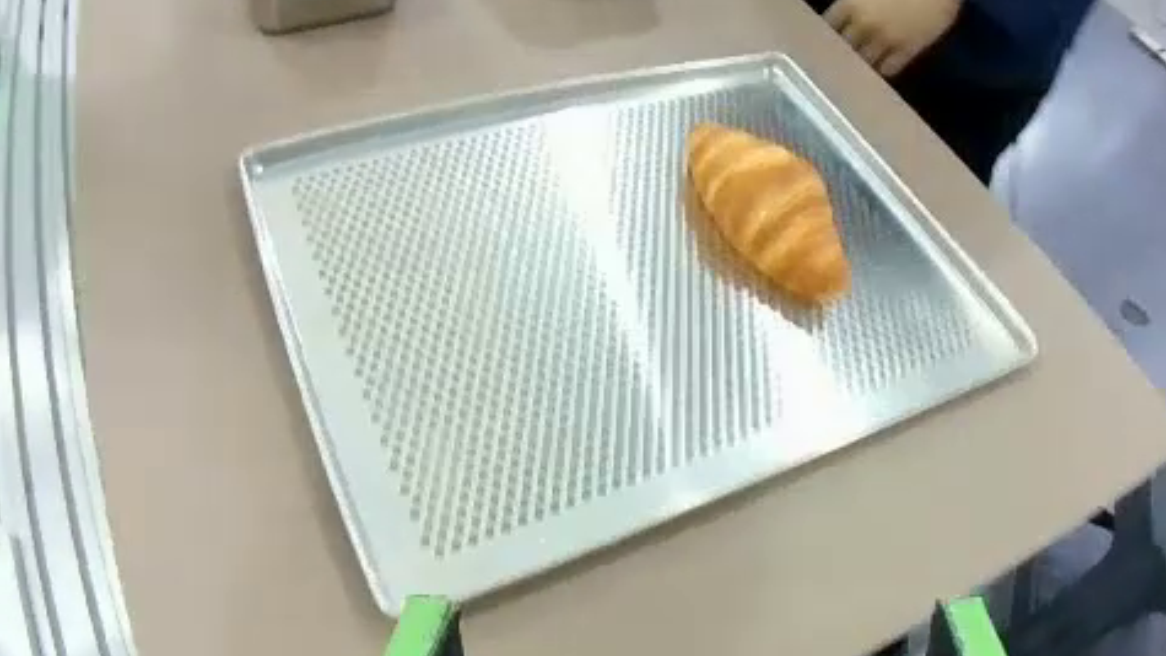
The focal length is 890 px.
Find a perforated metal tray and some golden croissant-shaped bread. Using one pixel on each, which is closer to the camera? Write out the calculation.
Perforated metal tray: at (543, 367), depth ≈ 45.0 cm
Golden croissant-shaped bread: at (762, 195), depth ≈ 50.0 cm
Depths: 45.0 < 50.0
Answer: perforated metal tray
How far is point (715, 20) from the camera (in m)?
0.685
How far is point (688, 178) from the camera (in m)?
0.558
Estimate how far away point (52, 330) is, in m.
0.540
